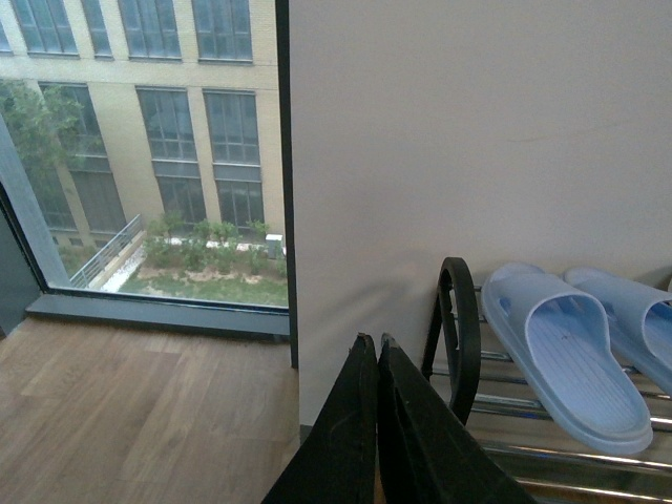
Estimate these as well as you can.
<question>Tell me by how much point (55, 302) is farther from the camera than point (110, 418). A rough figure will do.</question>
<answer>268 mm</answer>
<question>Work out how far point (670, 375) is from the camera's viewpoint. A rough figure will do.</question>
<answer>402 mm</answer>
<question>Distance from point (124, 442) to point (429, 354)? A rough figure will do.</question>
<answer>661 mm</answer>
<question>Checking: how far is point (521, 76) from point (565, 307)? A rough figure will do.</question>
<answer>249 mm</answer>
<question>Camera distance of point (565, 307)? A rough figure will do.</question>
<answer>452 mm</answer>
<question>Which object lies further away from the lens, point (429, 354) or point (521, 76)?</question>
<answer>point (429, 354)</answer>
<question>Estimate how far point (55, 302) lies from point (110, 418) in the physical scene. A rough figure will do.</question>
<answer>459 mm</answer>
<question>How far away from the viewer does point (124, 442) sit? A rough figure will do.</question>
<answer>849 mm</answer>
